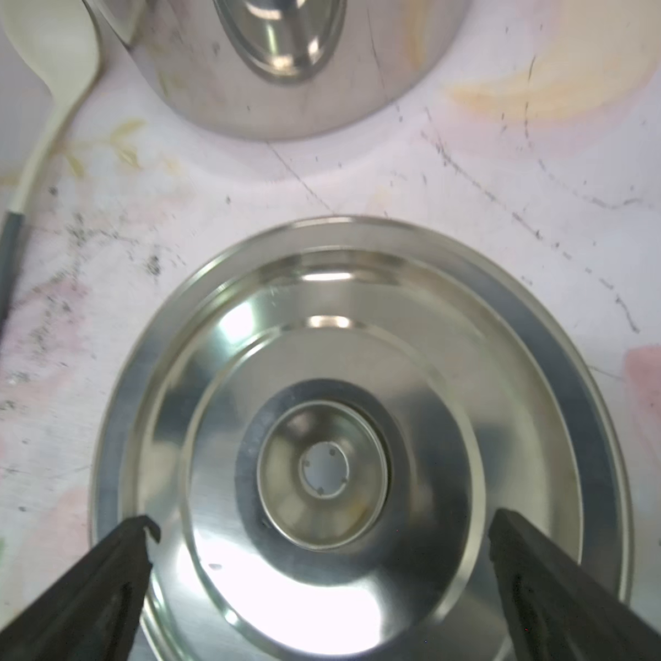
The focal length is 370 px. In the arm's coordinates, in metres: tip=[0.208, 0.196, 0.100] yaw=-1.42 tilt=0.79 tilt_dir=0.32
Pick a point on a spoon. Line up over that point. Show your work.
Spoon: at (52, 33)
Going straight down, the gripper lands at: (346, 499)
Error right in the image ≈ -0.226 m
Error up in the image ≈ 0.309 m
Image right, in the arm's axes = (cos(yaw), sin(yaw)) = (cos(-1.42), sin(-1.42)) = (0.150, -0.989)
Image up, in the arm's axes = (-sin(yaw), cos(yaw)) = (0.989, 0.150)
Move = error right * image right + error up * image up = -0.226 * (0.150, -0.989) + 0.309 * (0.989, 0.150) = (0.272, 0.270) m
Goal = tip + move = (0.208, 0.196) + (0.272, 0.270) = (0.480, 0.466) m
Length of the move = sqrt(0.272^2 + 0.270^2) = 0.383 m
Lined up already (within 0.02 m)? 0.383 >= 0.02, so no
